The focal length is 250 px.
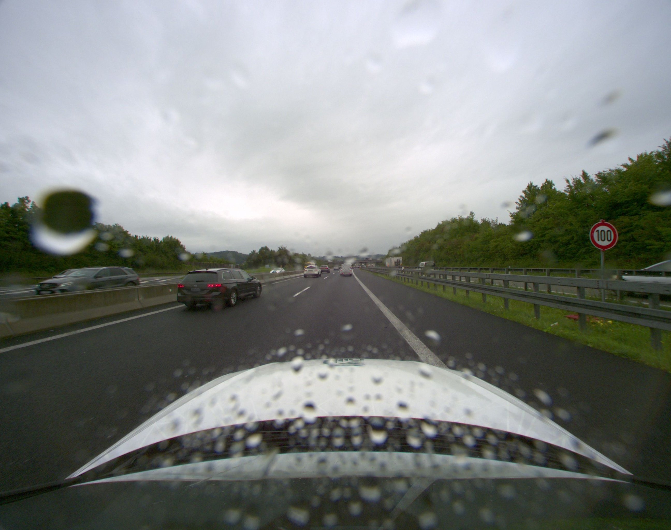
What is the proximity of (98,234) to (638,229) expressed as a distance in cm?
7699

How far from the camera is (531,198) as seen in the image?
3585cm

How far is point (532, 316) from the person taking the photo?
7.03m

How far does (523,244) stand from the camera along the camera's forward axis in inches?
1229

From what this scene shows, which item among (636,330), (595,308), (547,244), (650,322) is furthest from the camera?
(547,244)

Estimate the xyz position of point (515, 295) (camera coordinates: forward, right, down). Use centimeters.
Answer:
(734, 514, 94)

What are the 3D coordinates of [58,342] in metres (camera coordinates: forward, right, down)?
(5.18, -5.81, 1.61)

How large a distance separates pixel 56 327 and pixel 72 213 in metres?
59.0

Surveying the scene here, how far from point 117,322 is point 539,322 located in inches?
440

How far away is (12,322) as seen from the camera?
570 centimetres

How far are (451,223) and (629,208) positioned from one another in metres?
48.0

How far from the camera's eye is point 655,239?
18.0 metres

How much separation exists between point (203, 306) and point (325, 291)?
7.98 metres

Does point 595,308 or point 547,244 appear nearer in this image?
point 595,308

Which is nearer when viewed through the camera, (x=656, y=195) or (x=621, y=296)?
(x=621, y=296)

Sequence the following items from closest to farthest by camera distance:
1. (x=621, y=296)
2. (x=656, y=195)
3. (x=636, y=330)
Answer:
1. (x=636, y=330)
2. (x=621, y=296)
3. (x=656, y=195)

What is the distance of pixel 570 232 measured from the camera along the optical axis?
83.3 feet

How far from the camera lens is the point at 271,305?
9.68 m

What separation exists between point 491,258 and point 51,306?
45065 millimetres

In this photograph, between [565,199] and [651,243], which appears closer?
[651,243]

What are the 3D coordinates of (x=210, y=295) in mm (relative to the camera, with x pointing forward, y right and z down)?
(8252, -4247, 1036)

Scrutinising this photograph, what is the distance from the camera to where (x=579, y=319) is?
6.70 metres

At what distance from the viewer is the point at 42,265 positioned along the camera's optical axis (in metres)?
37.1
